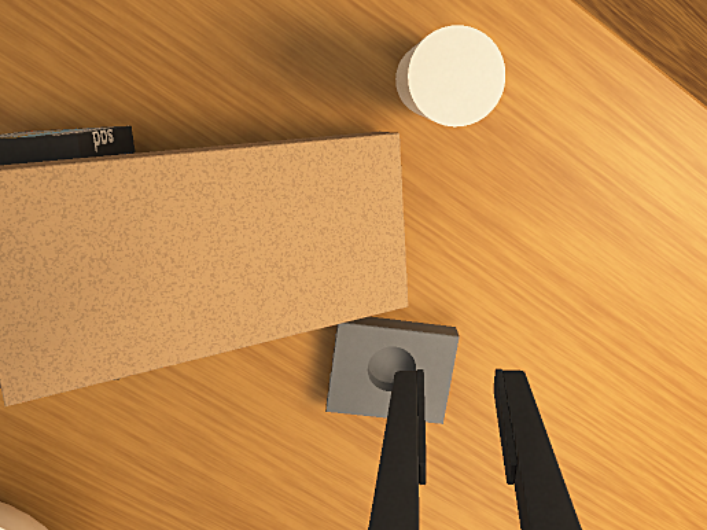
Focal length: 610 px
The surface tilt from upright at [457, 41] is 90°.
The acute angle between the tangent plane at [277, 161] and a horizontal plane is 26°.
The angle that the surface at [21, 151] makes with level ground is 0°.
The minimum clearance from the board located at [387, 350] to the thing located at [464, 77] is 0.12 m.
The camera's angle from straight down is 16°.
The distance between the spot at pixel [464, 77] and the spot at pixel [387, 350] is 0.18 m.
